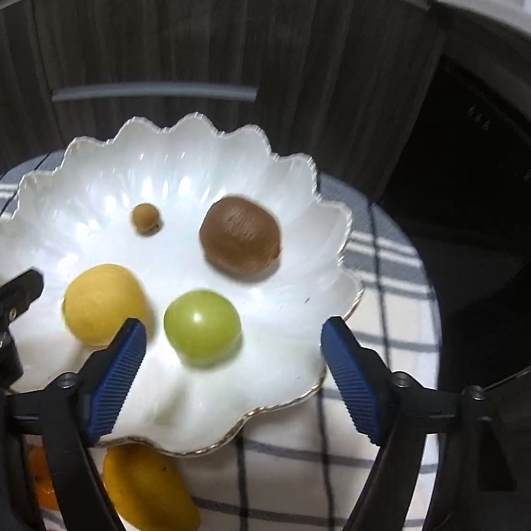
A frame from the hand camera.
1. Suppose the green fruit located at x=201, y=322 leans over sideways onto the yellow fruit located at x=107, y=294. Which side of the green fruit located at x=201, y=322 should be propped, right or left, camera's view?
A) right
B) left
B) left
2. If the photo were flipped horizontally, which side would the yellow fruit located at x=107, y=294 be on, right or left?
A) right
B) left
A) right
